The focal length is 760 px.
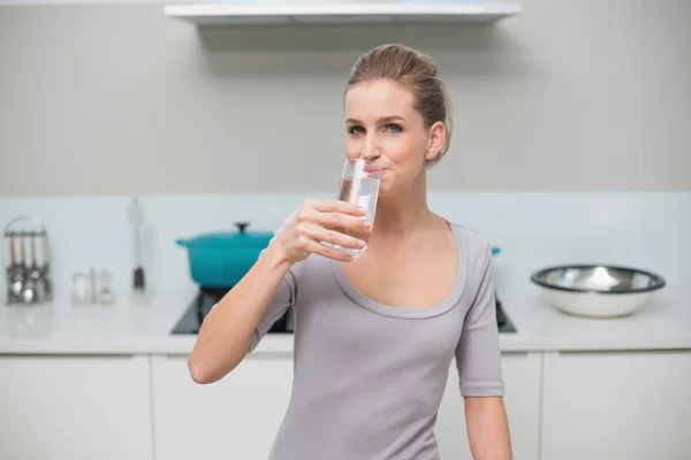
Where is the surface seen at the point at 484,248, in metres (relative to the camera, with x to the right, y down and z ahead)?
(0.26, 0.04, 1.45)

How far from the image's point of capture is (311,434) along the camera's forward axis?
1287 mm

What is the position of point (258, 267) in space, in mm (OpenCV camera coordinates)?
(-134, 58, 1182)

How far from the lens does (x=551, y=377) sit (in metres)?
2.07

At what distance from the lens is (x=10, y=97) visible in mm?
2570

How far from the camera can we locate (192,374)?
4.00 feet

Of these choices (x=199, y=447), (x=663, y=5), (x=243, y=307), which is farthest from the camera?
(x=663, y=5)

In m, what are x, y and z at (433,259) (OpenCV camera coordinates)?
(0.16, 0.05, 1.41)

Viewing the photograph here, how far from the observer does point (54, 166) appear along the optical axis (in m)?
2.61

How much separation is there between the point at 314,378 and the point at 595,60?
173 centimetres

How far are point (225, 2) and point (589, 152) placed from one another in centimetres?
129

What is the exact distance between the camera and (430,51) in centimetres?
253

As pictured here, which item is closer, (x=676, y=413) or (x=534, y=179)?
(x=676, y=413)

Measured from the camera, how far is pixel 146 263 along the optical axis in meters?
2.63

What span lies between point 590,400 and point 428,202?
843mm

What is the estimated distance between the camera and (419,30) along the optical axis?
2.51 metres

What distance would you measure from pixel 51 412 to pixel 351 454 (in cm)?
116

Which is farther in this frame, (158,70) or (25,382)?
(158,70)

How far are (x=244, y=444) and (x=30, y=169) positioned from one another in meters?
1.24

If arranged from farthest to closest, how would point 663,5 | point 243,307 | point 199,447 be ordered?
point 663,5 → point 199,447 → point 243,307

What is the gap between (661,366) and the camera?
207 cm

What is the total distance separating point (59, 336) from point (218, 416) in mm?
488
